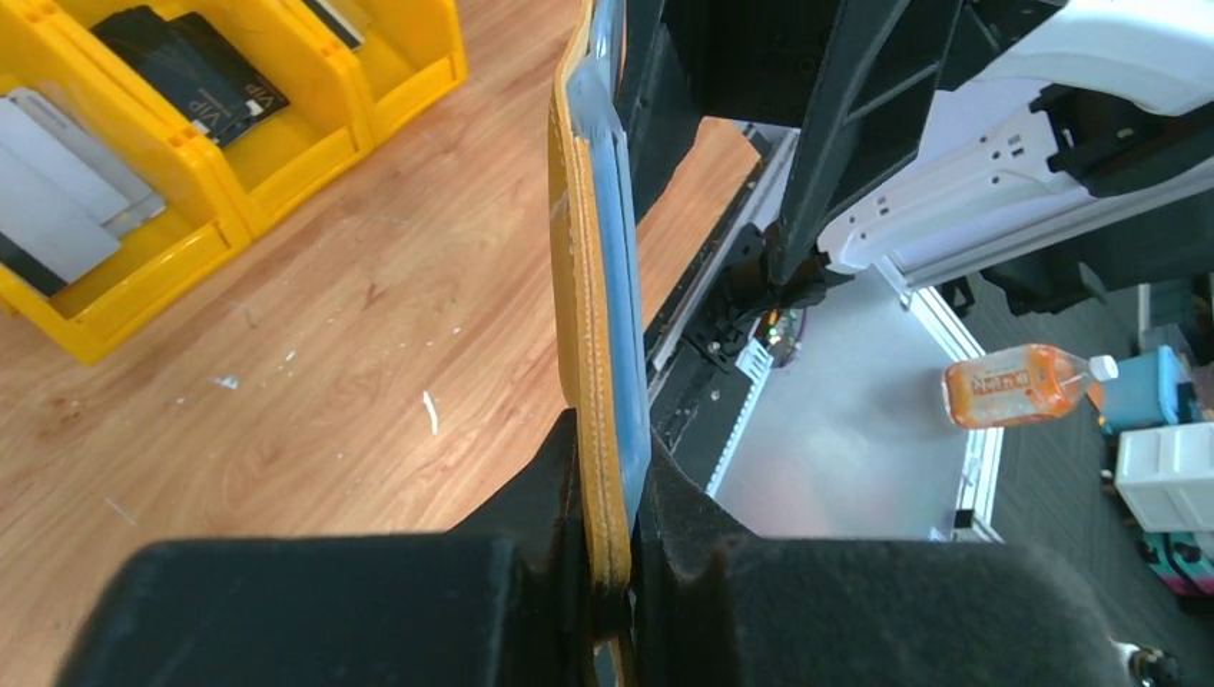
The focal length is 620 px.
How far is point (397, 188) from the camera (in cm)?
50.9
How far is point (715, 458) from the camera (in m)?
0.626
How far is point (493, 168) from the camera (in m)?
0.568
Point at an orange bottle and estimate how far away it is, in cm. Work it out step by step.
Position in the image: (1022, 385)
Edge pixels: (1023, 345), (1037, 421)
Span in the image = sqrt((1037 - 1023)^2 + (421 - 345)^2) = 77 px
True span ≈ 10.3 cm
Distance = focal length * true span / span in the image = 620 * 10.3 / 77 = 82.9 cm
